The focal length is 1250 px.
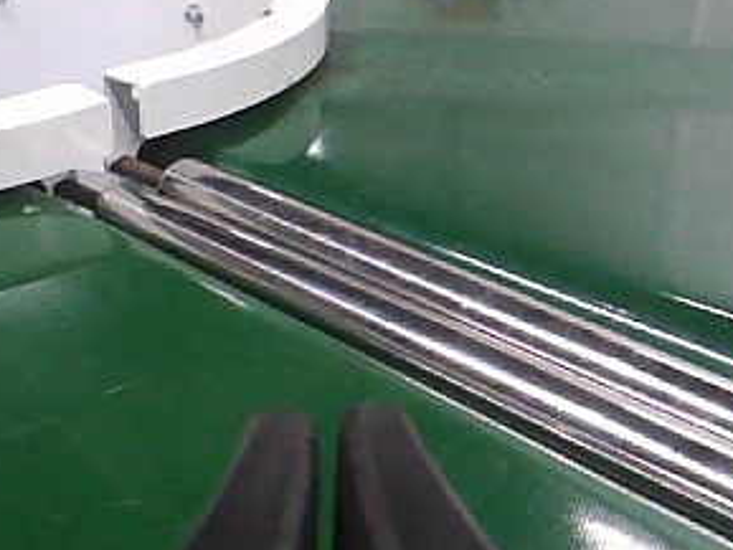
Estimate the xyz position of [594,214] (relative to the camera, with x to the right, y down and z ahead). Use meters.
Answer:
(0.091, -0.025, 0.504)

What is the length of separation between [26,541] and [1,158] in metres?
0.273

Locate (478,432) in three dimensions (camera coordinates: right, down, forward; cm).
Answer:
(3.9, 5.5, 44.2)

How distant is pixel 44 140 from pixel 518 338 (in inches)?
10.11

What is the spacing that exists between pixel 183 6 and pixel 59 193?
0.525m

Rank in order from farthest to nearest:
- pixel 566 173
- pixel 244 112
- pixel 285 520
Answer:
pixel 244 112
pixel 566 173
pixel 285 520

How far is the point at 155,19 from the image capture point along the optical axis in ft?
3.881

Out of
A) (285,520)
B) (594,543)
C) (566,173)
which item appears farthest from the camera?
(566,173)

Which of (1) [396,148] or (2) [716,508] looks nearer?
(2) [716,508]

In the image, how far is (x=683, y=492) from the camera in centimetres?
40.1

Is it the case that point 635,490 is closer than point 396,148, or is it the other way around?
point 635,490

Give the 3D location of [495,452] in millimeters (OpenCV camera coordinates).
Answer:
(44, 60, 434)

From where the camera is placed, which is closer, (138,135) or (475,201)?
(475,201)

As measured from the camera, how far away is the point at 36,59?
1250mm

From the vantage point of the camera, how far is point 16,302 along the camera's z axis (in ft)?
1.327

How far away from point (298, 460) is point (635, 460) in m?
0.327

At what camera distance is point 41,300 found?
398 millimetres

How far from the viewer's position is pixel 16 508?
1.214ft

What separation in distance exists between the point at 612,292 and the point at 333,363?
153 mm

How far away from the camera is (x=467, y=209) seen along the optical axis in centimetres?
52.9

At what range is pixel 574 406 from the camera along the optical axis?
43.5cm

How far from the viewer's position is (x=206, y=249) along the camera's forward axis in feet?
2.013

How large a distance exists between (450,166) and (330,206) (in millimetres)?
150
